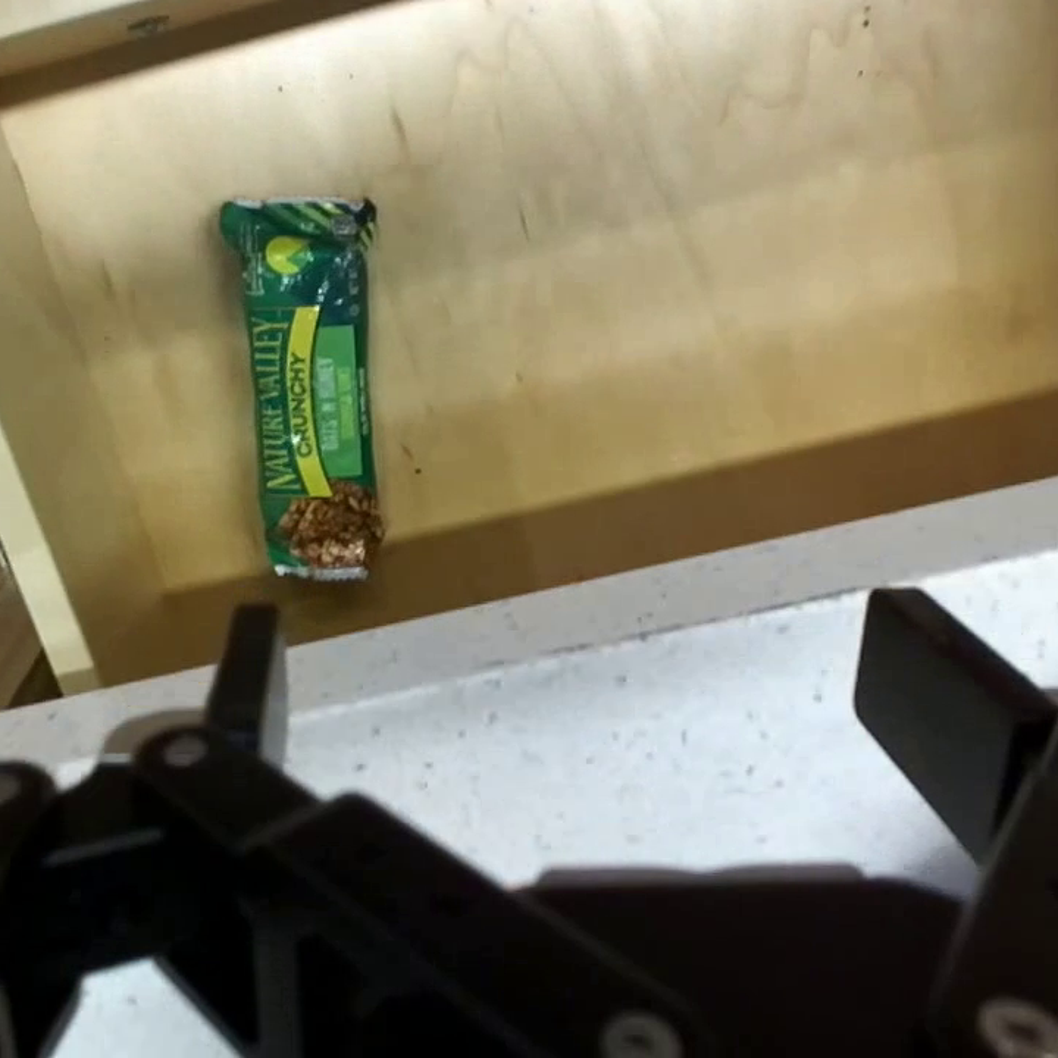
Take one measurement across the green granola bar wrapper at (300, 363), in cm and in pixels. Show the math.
Real size ≈ 13.0 cm
Opposite edges: (296, 198), (306, 577)
Size in the image = √((306 - 296)² + (577 - 198)²) = 379 px
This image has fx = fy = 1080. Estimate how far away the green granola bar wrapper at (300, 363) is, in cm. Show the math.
Distance = focal length · real size / size in the image = 1080 · 13.0 / 379 = 37.0 cm
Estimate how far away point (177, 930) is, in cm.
11.8
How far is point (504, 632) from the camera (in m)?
0.264
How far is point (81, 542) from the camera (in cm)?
34.2
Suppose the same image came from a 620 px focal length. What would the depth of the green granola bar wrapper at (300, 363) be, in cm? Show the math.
Distance = focal length · real size / size in the image = 620 · 13.0 / 379 = 21.3 cm
